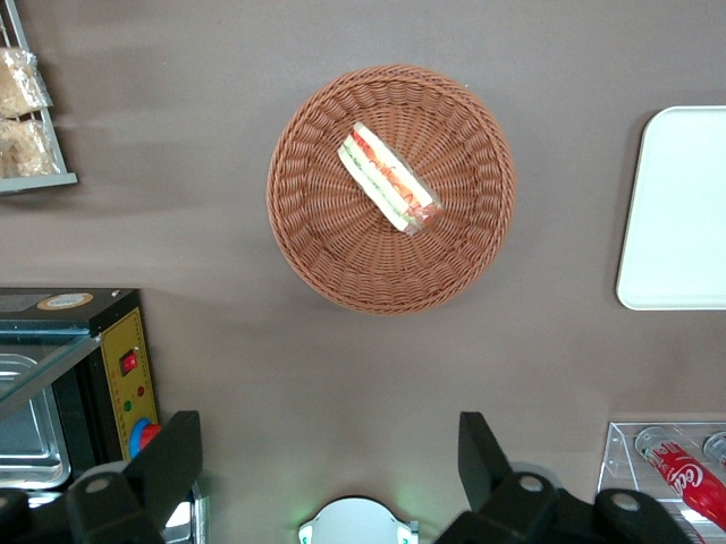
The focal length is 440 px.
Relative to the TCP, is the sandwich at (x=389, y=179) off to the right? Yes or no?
Yes.
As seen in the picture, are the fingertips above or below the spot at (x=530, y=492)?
Above.
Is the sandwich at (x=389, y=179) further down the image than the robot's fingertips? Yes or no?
No.
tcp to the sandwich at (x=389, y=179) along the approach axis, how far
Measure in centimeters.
32.5 cm.
